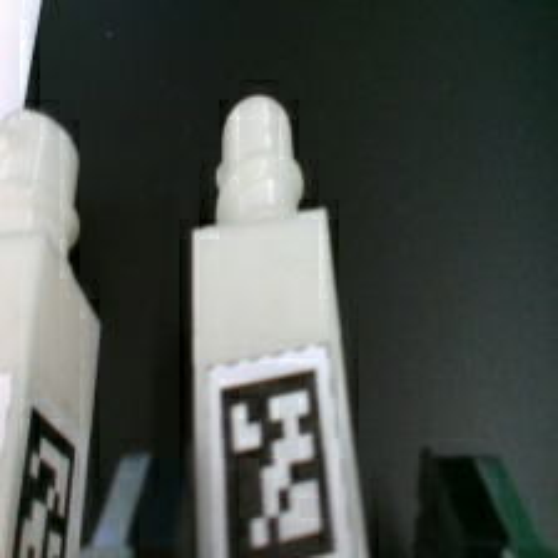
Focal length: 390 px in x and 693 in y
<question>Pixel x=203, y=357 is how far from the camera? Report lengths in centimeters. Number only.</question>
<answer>7.6</answer>
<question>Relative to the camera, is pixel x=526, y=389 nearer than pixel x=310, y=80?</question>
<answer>yes</answer>
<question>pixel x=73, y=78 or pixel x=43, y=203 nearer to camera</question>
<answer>pixel x=43, y=203</answer>
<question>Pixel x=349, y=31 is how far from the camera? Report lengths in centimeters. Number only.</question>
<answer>14.7</answer>
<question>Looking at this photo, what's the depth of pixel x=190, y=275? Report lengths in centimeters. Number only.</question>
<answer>11.9</answer>
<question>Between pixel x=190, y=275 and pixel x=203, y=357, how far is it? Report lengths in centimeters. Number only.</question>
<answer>4.6</answer>
